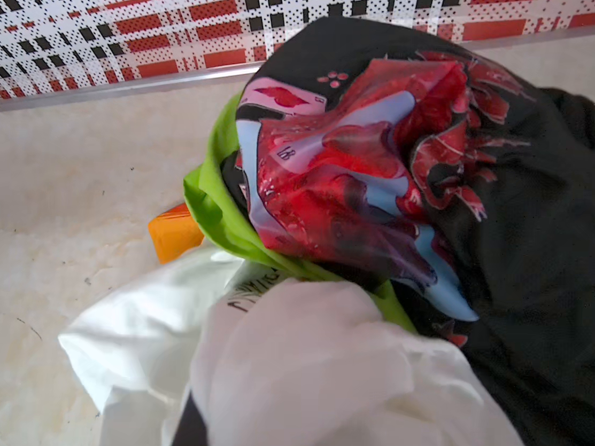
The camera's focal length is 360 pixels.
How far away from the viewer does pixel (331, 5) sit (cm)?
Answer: around 48.1cm
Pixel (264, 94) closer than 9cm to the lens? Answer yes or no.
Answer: no
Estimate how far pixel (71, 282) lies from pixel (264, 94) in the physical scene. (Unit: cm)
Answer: around 33.3cm
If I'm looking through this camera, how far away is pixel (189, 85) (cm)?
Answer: around 50.4cm
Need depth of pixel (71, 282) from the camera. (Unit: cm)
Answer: around 38.2cm
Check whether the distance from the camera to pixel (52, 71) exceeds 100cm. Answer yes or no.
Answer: no
